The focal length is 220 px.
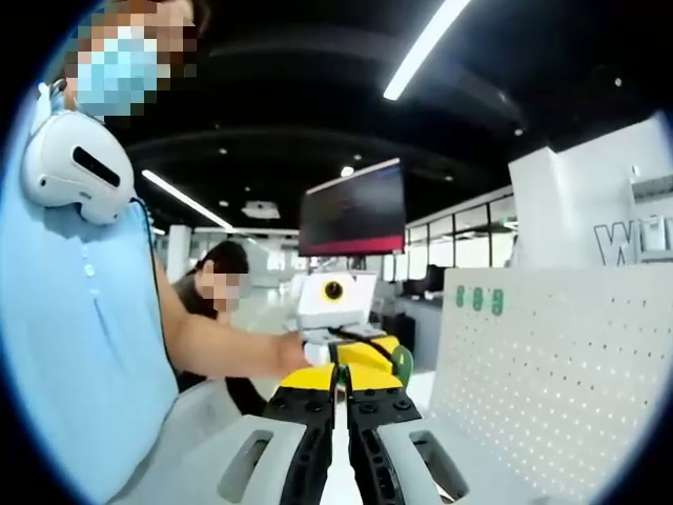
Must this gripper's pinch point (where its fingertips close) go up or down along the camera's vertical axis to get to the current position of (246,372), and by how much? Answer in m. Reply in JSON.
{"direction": "down", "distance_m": 0.116}

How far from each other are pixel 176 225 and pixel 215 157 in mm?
3561

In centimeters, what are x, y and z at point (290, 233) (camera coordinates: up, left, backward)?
(64.7, 115.0, -510.8)

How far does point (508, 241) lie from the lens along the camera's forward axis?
9.546 ft

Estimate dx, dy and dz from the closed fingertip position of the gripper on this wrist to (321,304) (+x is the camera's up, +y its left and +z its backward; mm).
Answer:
(7, 32, -114)

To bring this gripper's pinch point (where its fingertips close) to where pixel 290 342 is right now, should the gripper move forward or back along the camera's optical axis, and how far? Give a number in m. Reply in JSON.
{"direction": "forward", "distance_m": 0.145}

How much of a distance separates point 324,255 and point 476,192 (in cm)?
374.4

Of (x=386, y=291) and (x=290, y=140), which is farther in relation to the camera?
(x=386, y=291)

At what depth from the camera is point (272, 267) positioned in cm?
496.5

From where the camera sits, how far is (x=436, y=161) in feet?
8.88

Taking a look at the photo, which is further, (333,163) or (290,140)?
(333,163)

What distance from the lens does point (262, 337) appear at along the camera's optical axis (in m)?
0.31

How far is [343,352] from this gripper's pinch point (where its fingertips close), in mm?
36

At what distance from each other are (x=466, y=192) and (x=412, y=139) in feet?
6.23

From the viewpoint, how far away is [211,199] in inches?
167.54

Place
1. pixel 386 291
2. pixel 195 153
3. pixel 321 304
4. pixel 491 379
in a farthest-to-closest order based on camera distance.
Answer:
1. pixel 386 291
2. pixel 195 153
3. pixel 491 379
4. pixel 321 304

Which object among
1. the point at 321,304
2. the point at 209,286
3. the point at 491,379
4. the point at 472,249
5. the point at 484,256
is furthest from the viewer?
the point at 472,249

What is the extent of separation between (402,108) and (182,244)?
19.149ft

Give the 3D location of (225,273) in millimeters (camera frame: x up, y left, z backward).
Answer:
(-42, 393, -697)

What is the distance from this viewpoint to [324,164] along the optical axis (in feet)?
9.78

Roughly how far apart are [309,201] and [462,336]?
3.027ft

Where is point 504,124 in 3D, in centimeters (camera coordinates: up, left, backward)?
(151.4, -182.6, -162.1)

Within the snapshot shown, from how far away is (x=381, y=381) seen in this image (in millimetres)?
86

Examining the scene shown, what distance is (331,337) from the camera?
0.683ft

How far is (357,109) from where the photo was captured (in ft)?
6.34

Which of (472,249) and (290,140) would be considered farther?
(472,249)

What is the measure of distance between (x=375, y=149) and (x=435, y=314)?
2101 mm
